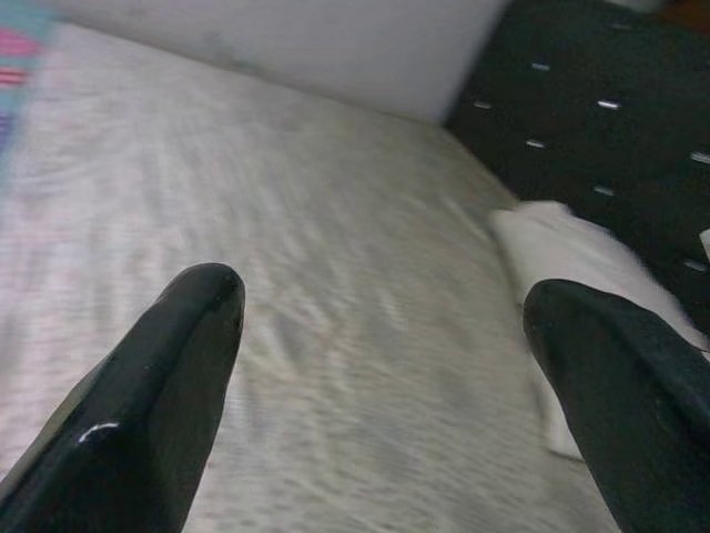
### Say whether the spot at pixel x=209, y=209 is located less than 0.4 m from the camera that shot this.
A: Yes
B: No
B: No

### Distance, the spot at pixel x=611, y=327 to the spot at pixel x=322, y=315?
A: 0.377 m
B: 0.563 m
B: 0.563 m

### What's the depth of the spot at pixel x=611, y=327 in this frame?
A: 0.076 m
B: 0.139 m
A: 0.076 m

### Which has more distance from the camera: the spot at pixel x=604, y=303 or the spot at pixel x=61, y=166?
A: the spot at pixel x=61, y=166
B: the spot at pixel x=604, y=303
A: the spot at pixel x=61, y=166

### Find the distance between the spot at pixel x=253, y=278 and the camera.
A: 0.935 m
B: 0.628 m
B: 0.628 m

